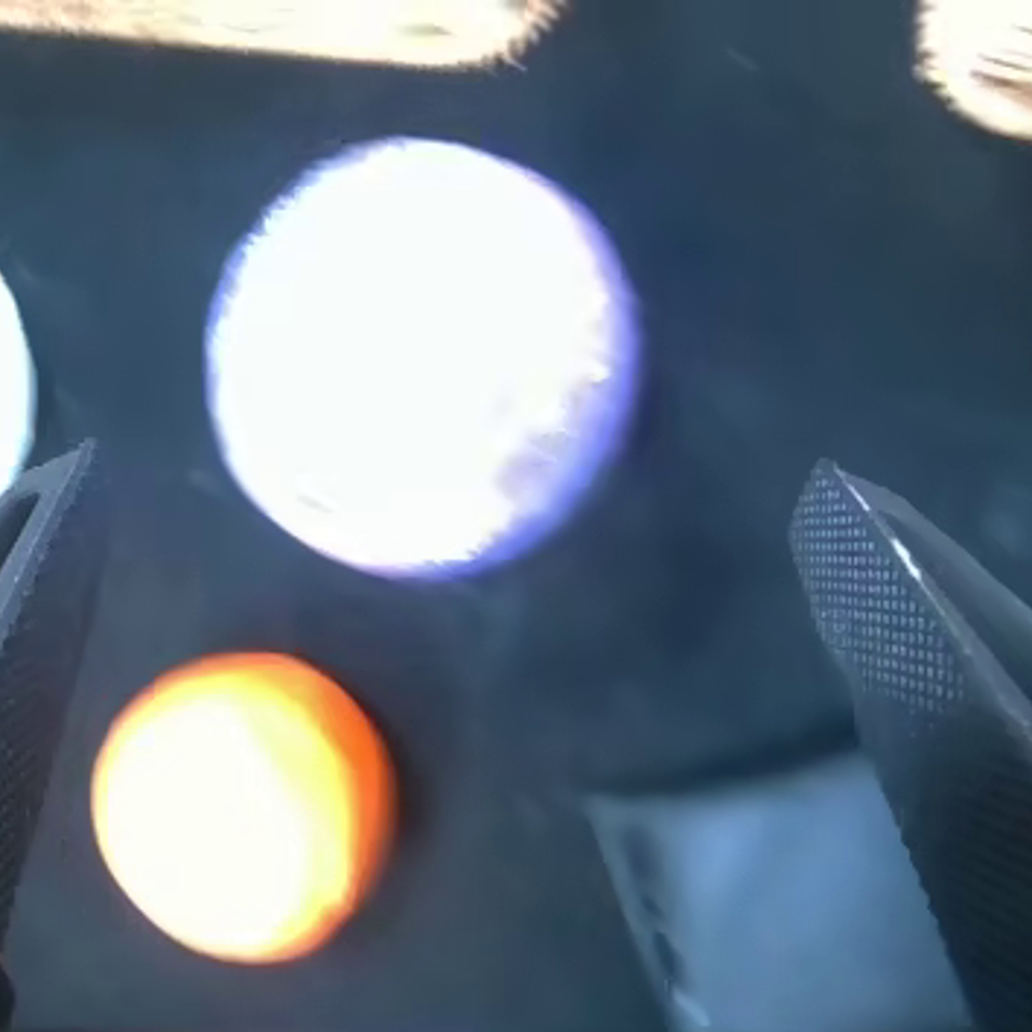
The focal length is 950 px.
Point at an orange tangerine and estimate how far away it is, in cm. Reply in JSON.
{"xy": [243, 803], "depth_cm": 22.7}
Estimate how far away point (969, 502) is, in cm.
22.3
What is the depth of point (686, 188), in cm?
22.9
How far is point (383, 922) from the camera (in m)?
0.272
